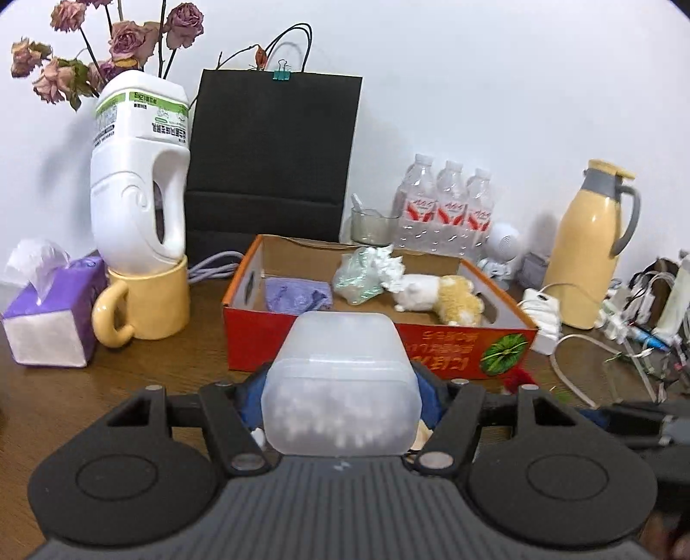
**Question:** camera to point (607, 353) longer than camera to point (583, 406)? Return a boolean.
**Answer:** true

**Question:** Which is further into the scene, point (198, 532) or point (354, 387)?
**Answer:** point (354, 387)

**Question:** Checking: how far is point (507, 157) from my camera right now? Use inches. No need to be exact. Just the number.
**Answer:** 22

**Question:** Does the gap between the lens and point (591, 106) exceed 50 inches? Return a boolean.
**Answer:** false

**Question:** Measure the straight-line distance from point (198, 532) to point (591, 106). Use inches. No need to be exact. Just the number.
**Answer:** 36

